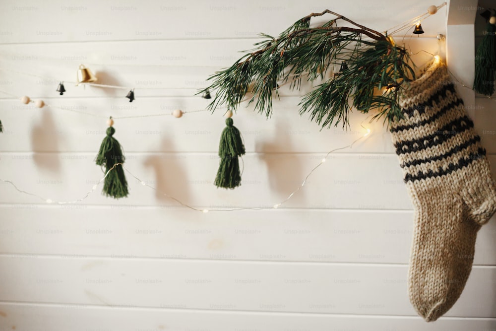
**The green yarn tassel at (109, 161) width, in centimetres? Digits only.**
4.1

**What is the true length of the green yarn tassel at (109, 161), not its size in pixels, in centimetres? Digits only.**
11.1

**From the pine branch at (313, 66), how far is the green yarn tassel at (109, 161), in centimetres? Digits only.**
35.0

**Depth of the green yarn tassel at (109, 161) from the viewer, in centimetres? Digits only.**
81.0

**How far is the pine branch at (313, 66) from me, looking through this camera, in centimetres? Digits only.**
75.9

